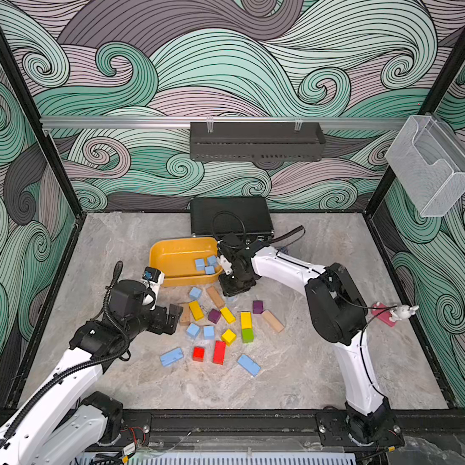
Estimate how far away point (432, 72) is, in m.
0.866
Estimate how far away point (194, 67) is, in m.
0.870
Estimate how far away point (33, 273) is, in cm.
97.8
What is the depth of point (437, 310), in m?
0.924
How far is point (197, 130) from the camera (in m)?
0.961
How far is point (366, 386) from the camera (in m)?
0.619
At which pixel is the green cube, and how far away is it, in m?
(248, 335), 0.903 m
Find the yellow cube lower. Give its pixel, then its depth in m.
(229, 337), 0.884 m
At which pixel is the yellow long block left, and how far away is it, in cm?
(197, 311), 95.2 cm
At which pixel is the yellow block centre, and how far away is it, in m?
(226, 312), 0.950 m
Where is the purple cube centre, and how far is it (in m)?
(213, 316), 0.929 m
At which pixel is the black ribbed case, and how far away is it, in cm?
(232, 219), 94.9 cm
